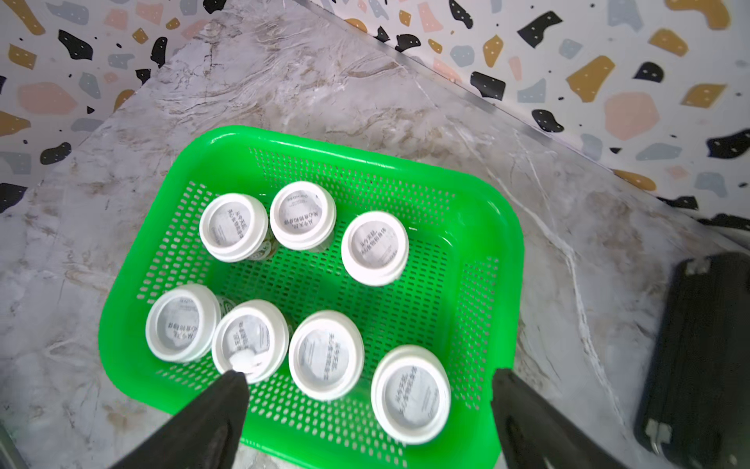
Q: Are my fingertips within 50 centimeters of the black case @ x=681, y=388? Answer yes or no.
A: yes
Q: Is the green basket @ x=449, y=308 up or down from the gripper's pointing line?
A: Move the gripper down.
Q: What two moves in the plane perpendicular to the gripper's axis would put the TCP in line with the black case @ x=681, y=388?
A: The gripper should go 30.0 centimeters right and 15.1 centimeters down.
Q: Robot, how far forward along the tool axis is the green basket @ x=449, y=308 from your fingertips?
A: It's 18.4 centimeters.
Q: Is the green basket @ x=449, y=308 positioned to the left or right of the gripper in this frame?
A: Easy: right.
